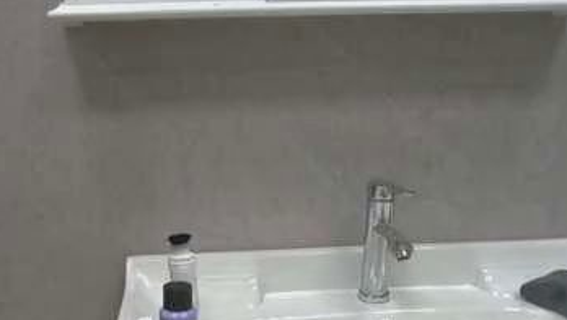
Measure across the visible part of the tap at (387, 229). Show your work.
Actual size ≈ 18.9 cm
Endpoints: (383, 300), (391, 185)
Size in pixels = √((391 − 383)² + (300 − 185)²) = 115 px
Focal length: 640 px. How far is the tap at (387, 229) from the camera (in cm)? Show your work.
Depth = focal length × actual size / size in pixels = 640 × 18.9 / 115 = 105.2 cm
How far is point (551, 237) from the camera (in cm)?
110.6
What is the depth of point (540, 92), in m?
1.043
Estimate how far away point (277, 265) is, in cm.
106.6
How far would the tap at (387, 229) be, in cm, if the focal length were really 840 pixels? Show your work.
Depth = focal length × actual size / size in pixels = 840 × 18.9 / 115 = 138.1 cm
